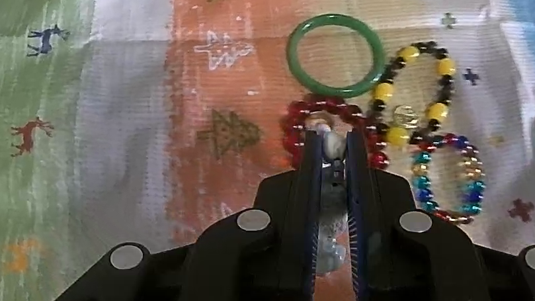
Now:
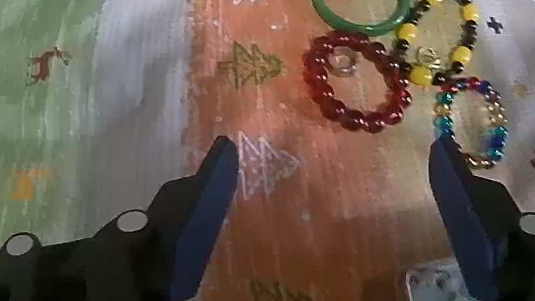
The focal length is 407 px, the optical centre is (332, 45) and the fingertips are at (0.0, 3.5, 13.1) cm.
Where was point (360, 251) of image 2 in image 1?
out of view
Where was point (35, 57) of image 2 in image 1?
[18, 128]
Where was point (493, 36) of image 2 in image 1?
[470, 88]
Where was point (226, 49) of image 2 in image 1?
[205, 119]
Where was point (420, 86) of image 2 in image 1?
[397, 147]
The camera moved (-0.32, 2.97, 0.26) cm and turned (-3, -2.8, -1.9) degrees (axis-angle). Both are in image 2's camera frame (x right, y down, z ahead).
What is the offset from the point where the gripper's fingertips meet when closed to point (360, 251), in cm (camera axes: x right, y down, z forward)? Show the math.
Same point in image 1: out of view, so can't triangulate
Estimated depth ≈ 20.2 cm
Right of the camera ≈ 1.5 cm
Down from the camera ≈ 11.3 cm
From the fingertips = (right, down, depth) - fingertips = (1.5, 11.3, 20.2) - (0.0, 3.5, 13.1) = (1.5, 7.8, 7.1) cm
Would closing now pinch that exact spot? no
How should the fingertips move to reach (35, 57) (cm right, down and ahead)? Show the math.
Same point in image 1: (18, 128)
Lens distortion: too large to triangulate
Estimated depth ≈ 22.3 cm
Right of the camera ≈ -20.3 cm
Down from the camera ≈ 0.9 cm
From the fingertips = (right, down, depth) - fingertips = (-20.3, 0.9, 22.3) - (0.0, 3.5, 13.1) = (-20.3, -2.6, 9.2) cm
Would closing now pinch that exact spot? no
